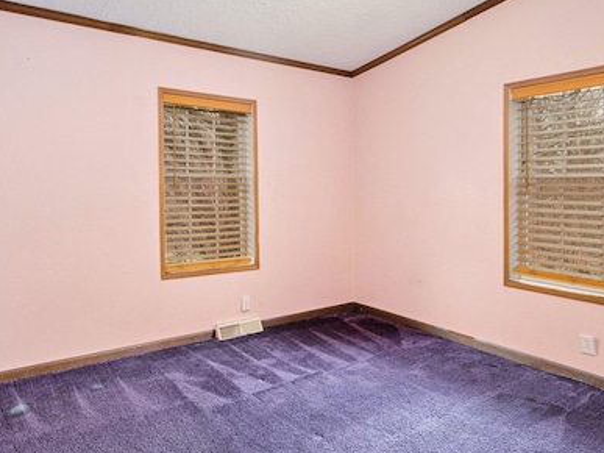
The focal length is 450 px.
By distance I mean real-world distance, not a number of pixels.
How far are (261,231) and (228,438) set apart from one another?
6.56 ft

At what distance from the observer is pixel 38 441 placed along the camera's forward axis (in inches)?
86.7

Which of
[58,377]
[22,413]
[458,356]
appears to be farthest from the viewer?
[458,356]

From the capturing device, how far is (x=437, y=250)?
12.7 feet

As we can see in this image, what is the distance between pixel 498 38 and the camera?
3.31m

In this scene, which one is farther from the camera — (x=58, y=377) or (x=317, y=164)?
(x=317, y=164)

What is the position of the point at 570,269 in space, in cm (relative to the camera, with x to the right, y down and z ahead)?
(179, 28, 316)

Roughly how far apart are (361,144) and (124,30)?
2.43 m

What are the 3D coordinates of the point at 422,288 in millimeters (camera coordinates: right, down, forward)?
(1027, 524, 4007)

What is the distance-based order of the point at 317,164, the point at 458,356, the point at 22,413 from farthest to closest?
1. the point at 317,164
2. the point at 458,356
3. the point at 22,413

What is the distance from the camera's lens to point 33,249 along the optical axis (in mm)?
2866

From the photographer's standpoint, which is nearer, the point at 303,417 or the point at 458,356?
the point at 303,417

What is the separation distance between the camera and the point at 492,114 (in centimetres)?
339

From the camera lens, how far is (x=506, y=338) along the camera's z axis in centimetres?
343

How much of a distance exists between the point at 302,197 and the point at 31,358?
99.2 inches

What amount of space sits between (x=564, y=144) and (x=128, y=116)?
3.06 m

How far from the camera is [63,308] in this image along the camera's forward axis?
9.83 ft

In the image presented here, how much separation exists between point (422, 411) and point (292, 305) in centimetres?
183

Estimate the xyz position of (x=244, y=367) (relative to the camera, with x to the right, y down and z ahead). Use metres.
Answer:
(-0.42, 0.98, 3.17)

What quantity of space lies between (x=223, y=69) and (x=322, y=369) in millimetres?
2494

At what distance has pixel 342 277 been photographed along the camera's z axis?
4.61 m

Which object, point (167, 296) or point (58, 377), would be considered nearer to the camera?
point (58, 377)

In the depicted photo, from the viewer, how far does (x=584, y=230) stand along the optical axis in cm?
306
